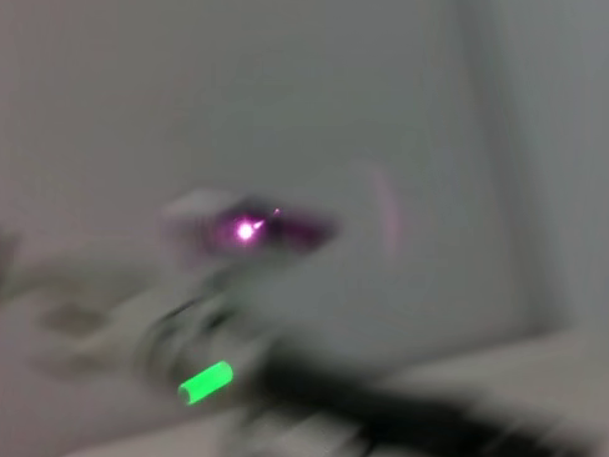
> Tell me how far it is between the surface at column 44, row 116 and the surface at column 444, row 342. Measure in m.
0.474 m
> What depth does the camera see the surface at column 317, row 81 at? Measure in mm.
774 mm
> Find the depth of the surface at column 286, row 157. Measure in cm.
77.7 cm
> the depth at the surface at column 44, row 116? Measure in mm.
733 mm
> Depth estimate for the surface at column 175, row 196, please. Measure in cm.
76.5 cm
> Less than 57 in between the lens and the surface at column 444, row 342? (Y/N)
Y
